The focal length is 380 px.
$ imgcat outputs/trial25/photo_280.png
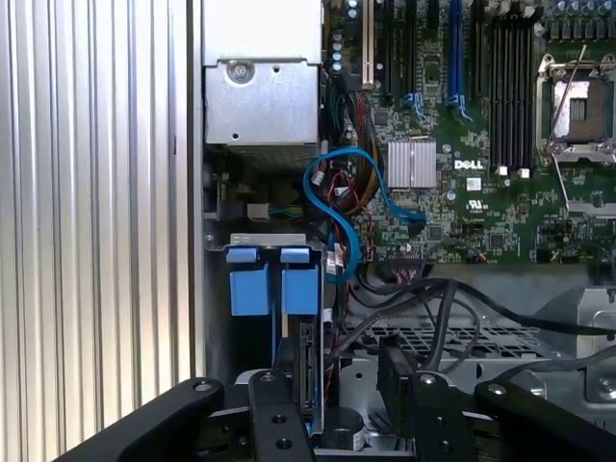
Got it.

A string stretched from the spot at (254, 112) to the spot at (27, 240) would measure 30.3 cm.
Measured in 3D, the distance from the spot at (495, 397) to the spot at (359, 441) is 16.9 cm.
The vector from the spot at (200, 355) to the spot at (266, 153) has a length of 12.8 cm.
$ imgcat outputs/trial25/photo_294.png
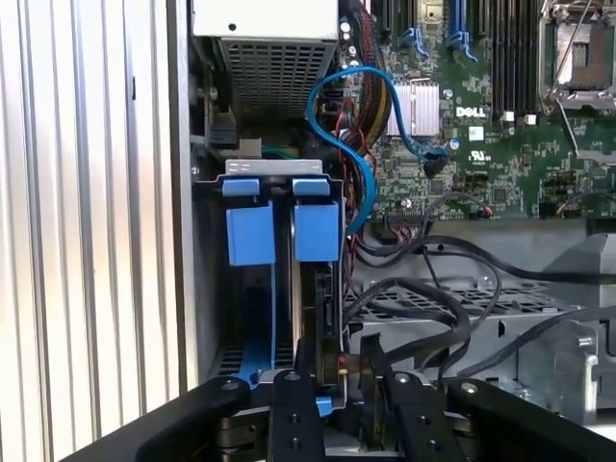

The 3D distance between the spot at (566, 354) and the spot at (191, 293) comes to 20.1 cm.
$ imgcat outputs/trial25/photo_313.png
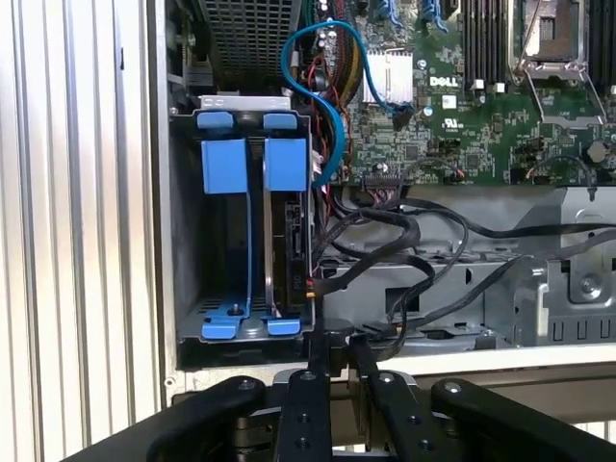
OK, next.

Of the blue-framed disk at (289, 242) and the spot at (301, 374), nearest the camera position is the spot at (301, 374).
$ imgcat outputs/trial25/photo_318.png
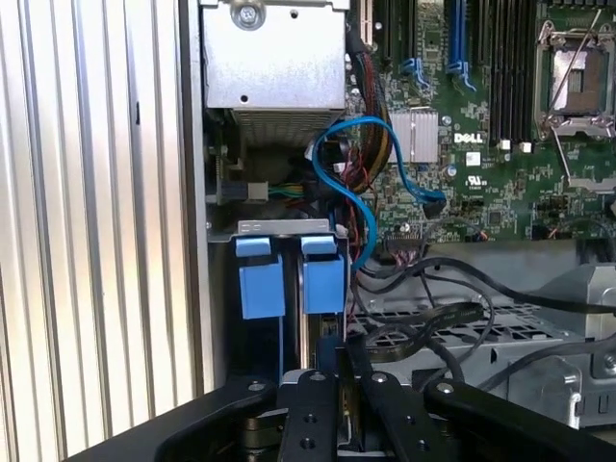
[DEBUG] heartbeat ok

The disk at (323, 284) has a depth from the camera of 18.8 cm.
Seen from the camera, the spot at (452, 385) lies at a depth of 10.3 cm.
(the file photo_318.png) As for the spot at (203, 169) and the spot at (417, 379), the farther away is the spot at (417, 379).
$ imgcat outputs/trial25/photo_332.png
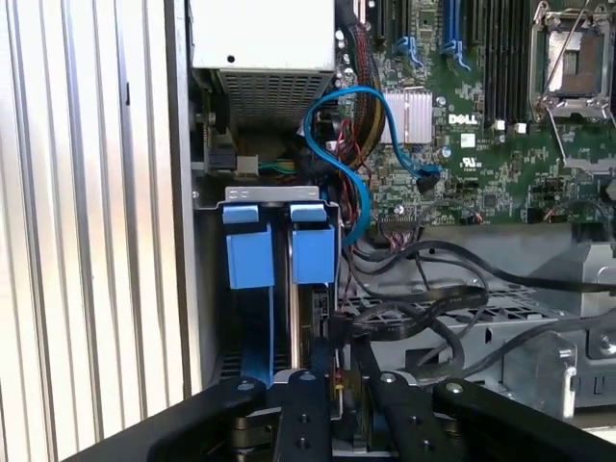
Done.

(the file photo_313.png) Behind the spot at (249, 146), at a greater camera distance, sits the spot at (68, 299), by 11.1 cm.
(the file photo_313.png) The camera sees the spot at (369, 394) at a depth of 10.6 cm.
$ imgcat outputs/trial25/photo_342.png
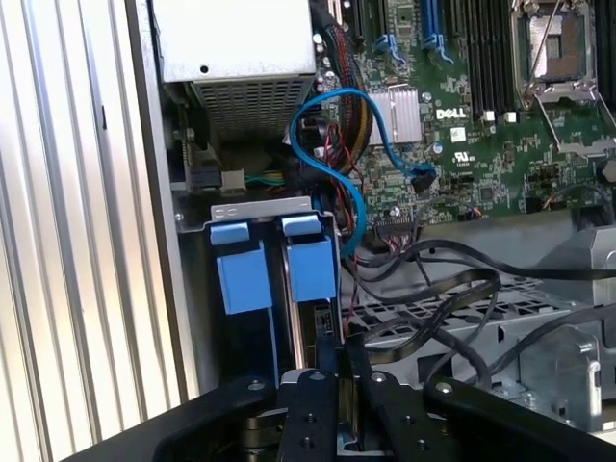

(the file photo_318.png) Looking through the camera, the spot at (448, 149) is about 33.0 cm away.
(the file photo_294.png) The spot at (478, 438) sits 9.8 cm from the camera.
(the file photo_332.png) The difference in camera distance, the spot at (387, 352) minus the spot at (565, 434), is 17.2 cm.
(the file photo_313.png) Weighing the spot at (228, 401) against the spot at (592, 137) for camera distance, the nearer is the spot at (228, 401).
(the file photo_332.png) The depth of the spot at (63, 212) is 30.0 cm.
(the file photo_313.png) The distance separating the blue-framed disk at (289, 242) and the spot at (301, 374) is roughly 9.2 cm.
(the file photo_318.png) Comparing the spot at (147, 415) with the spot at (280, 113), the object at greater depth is the spot at (147, 415).
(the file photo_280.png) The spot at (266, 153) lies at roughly 24.3 cm from the camera.
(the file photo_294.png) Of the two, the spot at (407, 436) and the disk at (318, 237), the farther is the disk at (318, 237).
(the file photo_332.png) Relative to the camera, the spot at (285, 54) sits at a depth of 16.4 cm.
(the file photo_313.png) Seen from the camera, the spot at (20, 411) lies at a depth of 30.8 cm.
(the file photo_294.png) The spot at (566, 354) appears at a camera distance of 20.7 cm.
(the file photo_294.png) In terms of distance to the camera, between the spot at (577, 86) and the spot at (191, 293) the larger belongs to the spot at (577, 86).
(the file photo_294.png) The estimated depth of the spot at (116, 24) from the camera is 30.2 cm.
